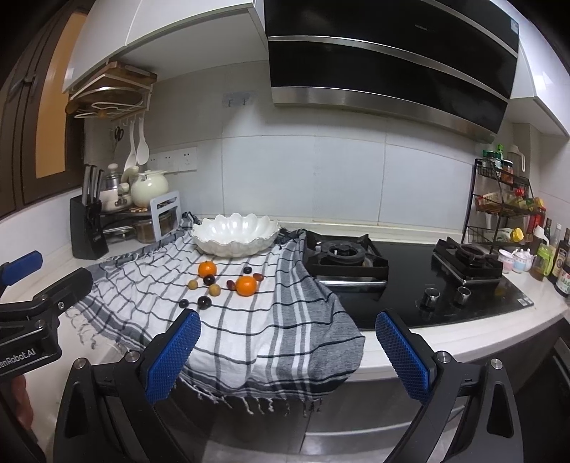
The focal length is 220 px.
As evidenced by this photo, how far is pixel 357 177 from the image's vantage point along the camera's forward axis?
0.75 meters

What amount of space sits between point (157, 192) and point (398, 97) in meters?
0.88

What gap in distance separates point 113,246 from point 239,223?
538 millimetres

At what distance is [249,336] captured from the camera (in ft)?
1.15

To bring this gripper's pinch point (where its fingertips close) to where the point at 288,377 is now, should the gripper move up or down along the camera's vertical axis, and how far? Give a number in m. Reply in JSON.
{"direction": "down", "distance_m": 0.166}

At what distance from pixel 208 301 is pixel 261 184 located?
20.06 inches

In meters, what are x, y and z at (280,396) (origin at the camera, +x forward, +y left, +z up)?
(0.313, 0.012, -0.261)

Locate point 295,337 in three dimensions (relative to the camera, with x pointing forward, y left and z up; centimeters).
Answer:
(34.2, -1.3, -15.4)

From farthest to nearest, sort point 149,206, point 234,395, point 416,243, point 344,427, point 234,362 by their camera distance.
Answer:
point 416,243 > point 149,206 > point 344,427 > point 234,395 > point 234,362

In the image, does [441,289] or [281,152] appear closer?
[441,289]

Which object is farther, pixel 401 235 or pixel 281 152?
pixel 401 235

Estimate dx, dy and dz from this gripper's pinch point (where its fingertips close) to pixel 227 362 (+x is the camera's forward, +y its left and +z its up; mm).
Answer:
(169, 95, -147)

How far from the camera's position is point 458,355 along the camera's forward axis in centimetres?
27.3

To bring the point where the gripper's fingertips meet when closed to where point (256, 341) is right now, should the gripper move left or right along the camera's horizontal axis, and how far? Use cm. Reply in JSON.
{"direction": "left", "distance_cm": 5.3}

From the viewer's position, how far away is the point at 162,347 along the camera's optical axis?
7.5cm

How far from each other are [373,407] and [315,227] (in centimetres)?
63.1

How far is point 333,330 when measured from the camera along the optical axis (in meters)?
0.33

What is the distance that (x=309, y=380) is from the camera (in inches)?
11.37

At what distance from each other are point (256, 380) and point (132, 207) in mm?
788

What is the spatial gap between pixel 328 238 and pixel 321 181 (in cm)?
24.2

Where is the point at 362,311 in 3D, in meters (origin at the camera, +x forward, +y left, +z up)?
(0.408, -0.149, -0.133)

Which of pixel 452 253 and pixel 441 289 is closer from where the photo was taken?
pixel 441 289

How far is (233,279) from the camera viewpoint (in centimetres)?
51.7

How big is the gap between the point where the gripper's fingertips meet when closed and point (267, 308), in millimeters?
307

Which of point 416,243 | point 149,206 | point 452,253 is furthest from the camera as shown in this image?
point 416,243

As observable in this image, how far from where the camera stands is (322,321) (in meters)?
0.37

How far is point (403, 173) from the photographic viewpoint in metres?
0.72
